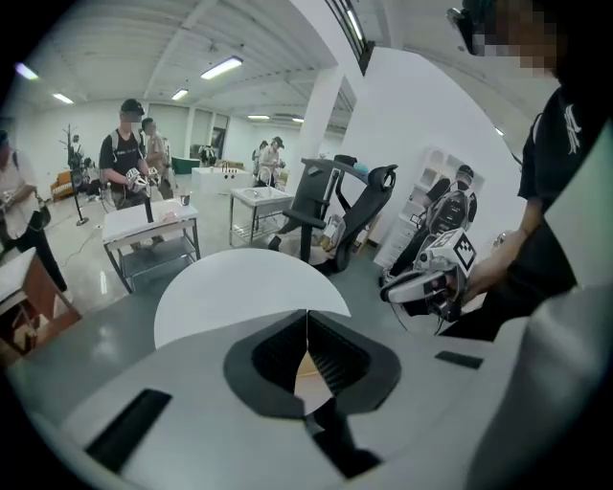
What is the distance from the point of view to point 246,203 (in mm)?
1485

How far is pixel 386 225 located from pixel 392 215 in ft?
0.635

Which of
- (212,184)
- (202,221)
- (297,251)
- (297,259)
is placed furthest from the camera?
(212,184)

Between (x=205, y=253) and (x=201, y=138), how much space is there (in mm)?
6483

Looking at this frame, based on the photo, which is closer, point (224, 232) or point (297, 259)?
point (297, 259)

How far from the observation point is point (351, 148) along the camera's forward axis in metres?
2.224

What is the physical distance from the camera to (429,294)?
18.6 centimetres

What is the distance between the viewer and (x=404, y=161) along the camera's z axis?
1.838m

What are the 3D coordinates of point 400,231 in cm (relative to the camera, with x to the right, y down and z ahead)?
(131.8, -16.4, 183.9)

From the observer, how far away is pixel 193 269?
1.173 ft

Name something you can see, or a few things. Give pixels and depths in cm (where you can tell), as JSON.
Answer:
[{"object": "table", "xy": [230, 291], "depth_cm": 35.6}, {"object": "container", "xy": [306, 370]}]

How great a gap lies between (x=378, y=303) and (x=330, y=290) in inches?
51.35

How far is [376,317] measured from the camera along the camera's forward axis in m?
1.268

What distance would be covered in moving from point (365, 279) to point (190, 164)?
6.810m

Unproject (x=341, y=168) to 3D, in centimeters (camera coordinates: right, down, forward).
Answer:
(29.2, -64.6, 116.3)

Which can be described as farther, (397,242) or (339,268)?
(397,242)

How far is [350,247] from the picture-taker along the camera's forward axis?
0.981 meters

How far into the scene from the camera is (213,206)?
2.752 metres
